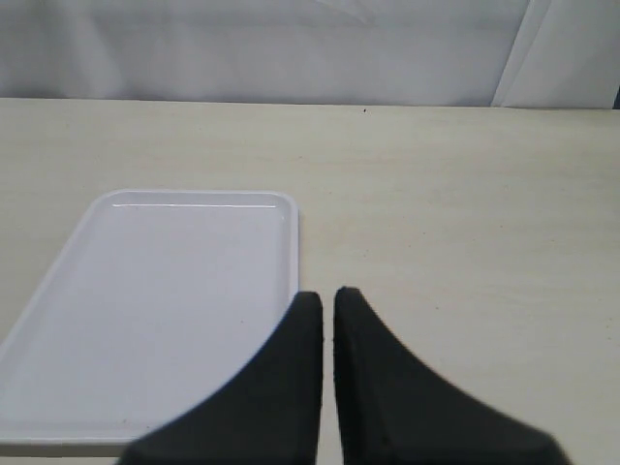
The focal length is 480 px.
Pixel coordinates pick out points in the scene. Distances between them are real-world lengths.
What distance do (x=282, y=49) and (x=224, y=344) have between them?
1.467 feet

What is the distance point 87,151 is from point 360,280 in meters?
0.37

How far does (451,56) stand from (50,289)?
546 mm

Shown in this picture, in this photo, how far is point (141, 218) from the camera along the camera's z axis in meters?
0.46

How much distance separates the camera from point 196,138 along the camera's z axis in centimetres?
60.4

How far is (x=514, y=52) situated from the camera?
2.077 ft

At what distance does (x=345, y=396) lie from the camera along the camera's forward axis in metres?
0.09

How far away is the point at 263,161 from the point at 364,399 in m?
0.50

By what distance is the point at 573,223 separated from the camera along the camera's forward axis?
0.47 metres

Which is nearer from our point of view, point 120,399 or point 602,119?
point 120,399

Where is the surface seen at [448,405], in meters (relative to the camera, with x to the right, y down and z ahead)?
(0.019, 0.026, 0.065)

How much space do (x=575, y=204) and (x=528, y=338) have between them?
0.21 meters

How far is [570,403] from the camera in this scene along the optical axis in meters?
0.31

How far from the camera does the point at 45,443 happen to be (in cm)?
27.1

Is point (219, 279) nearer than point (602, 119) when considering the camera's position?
Yes

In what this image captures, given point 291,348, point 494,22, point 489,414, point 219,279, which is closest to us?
point 489,414

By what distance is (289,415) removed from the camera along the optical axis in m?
0.06

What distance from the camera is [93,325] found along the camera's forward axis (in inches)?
13.69

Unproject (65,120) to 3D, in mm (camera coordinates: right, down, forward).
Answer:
(-323, -122, 637)

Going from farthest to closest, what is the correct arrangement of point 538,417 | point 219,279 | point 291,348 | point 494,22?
point 494,22
point 219,279
point 538,417
point 291,348

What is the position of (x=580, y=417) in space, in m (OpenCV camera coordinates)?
(0.168, 0.126, 0.298)

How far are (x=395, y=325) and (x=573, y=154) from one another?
0.38m
